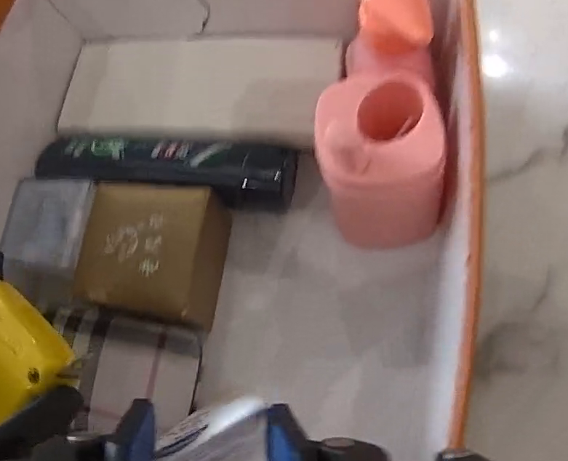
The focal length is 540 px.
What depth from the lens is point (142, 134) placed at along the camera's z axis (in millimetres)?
275

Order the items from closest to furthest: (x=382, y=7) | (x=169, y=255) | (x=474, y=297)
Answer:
(x=474, y=297) < (x=382, y=7) < (x=169, y=255)

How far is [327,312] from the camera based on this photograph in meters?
0.256

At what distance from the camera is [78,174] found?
258mm

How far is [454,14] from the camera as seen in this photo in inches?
7.88

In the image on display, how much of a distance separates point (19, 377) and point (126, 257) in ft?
0.297

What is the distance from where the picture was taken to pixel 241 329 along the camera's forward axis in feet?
0.851

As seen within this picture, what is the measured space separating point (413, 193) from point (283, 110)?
8.6 cm

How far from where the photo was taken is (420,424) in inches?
9.06

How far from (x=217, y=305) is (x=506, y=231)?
5.89 inches

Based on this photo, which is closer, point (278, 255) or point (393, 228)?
point (393, 228)

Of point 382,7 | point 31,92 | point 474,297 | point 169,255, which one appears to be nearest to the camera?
point 474,297

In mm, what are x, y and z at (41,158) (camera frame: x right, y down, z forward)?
(-128, -41, 270)

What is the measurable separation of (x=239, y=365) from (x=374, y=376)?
6.4 cm

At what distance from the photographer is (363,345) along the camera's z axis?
0.248m

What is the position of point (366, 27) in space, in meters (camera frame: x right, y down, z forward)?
(0.036, -0.085, 0.216)

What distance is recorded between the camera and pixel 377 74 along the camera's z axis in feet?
0.697

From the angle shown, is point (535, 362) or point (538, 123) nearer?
point (535, 362)

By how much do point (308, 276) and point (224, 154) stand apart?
0.071 meters

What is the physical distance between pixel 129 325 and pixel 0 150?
108 mm

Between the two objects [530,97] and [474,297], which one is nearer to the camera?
[474,297]

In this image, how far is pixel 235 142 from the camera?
0.859 feet

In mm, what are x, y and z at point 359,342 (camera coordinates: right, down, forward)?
(36, 51, 248)
